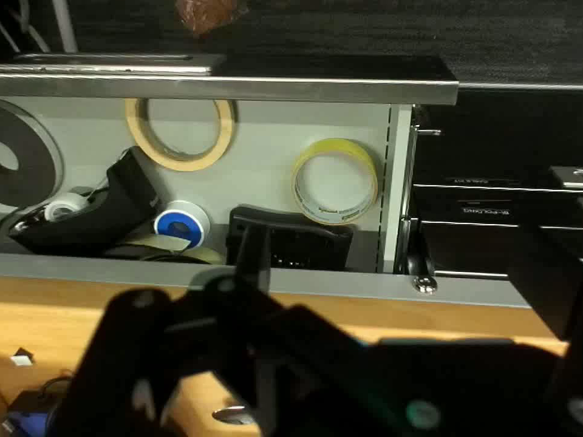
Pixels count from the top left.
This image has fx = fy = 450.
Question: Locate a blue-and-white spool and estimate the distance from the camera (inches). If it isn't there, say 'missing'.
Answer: [197, 219], 19.6 inches

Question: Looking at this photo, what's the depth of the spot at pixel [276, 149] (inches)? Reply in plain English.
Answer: In this image, the depth of the spot at pixel [276, 149] is roughly 18.0 inches.

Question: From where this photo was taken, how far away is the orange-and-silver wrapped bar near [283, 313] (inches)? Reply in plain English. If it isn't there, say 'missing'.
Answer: missing

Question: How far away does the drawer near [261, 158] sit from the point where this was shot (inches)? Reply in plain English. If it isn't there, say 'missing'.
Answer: In camera coordinates, the drawer near [261, 158] has a depth of 18.3 inches.

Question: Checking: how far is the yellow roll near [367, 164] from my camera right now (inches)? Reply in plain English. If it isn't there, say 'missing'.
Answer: From where the picture was taken, the yellow roll near [367, 164] is about 16.8 inches away.

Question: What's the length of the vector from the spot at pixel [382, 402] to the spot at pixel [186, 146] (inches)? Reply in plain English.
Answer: The real-world distance between the spot at pixel [382, 402] and the spot at pixel [186, 146] is approximately 16.8 inches.

